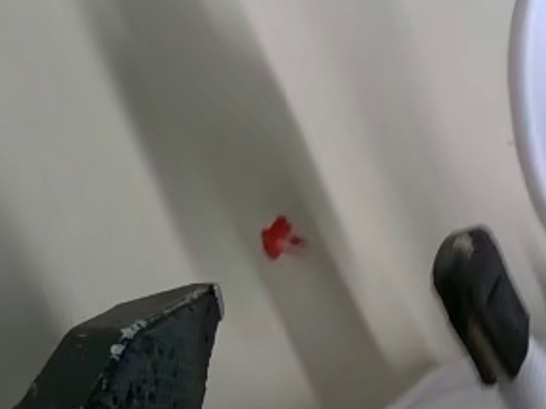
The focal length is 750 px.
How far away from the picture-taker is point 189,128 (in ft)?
0.572

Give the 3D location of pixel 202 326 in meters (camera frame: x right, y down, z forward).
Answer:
(-0.009, 0.016, 0.099)

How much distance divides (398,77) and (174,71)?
9.5 cm

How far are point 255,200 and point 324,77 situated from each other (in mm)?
58

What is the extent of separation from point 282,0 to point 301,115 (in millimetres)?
39

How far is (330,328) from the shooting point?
0.175 meters

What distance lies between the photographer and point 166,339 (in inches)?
3.36

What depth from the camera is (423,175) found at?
9.14 inches

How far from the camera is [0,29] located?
0.153 m

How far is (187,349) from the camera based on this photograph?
9.2 cm

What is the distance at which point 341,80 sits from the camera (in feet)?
0.735

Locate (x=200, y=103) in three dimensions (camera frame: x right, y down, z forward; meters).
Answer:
(-0.016, -0.023, 0.180)

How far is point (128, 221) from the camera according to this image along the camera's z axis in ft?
0.497

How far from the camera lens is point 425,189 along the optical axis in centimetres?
23.0

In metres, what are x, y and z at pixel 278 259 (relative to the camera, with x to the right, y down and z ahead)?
(0.002, 0.013, 0.174)

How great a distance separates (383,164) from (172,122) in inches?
2.86
